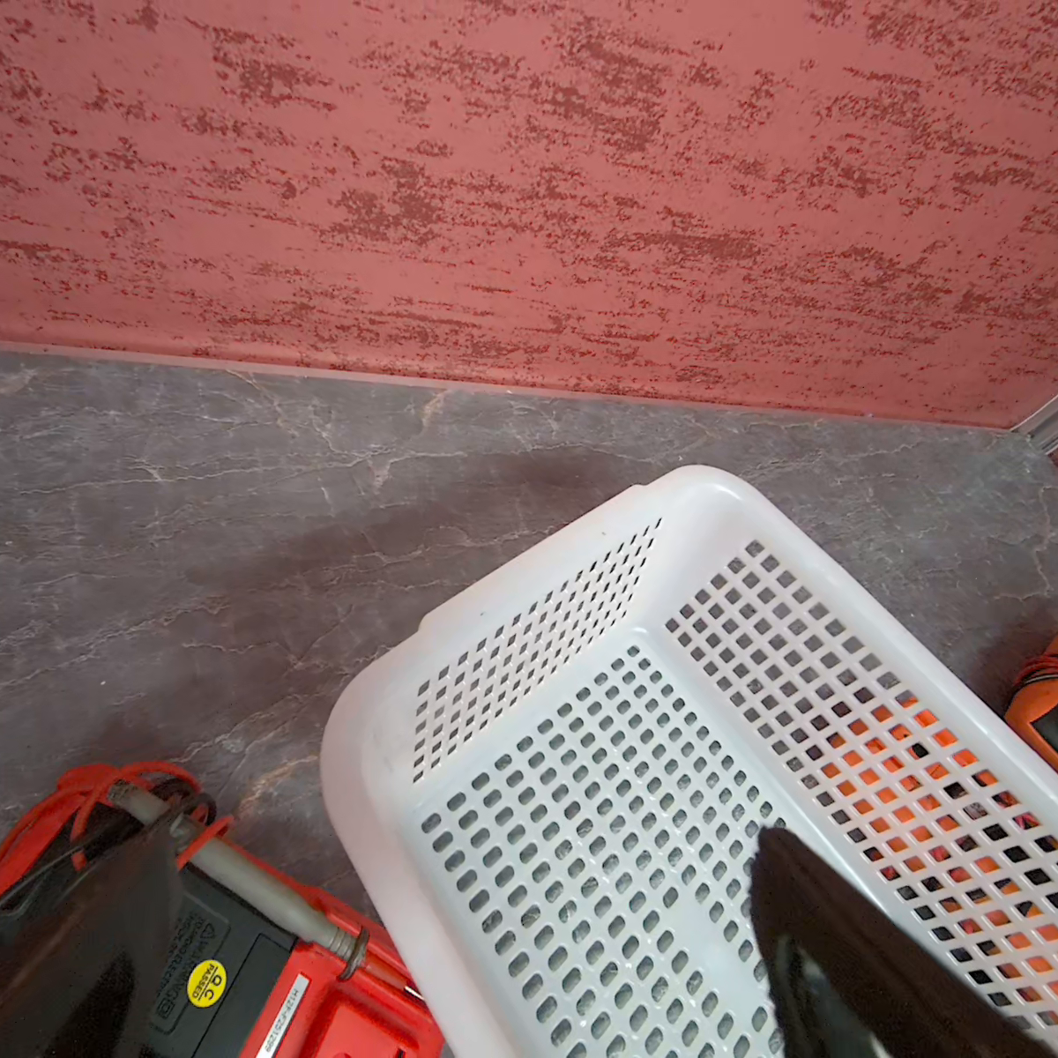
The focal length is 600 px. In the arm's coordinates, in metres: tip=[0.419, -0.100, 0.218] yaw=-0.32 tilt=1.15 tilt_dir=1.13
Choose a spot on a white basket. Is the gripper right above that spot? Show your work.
White basket: at (667, 689)
Going straight down, the gripper lands at: (355, 948)
Offset right in the image ≈ 0.184 m
Offset up in the image ≈ 0.132 m
Image right, in the arm's axes = (cos(yaw), sin(yaw)) = (cos(-0.32), sin(-0.32)) = (0.949, -0.315)
Image up, in the arm's axes = (-sin(yaw), cos(yaw)) = (0.315, 0.949)
Move = offset right × image right + offset up × image up = 0.184 × (0.949, -0.315) + 0.132 × (0.315, 0.949) = (0.216, 0.067) m
New position = tip + move = (0.419, -0.100) + (0.216, 0.067) = (0.635, -0.033) m
Length of the move = √(0.216² + 0.067²) = 0.226 m
Lined up (within 0.02 m)? 0.226 ≥ 0.02, so no
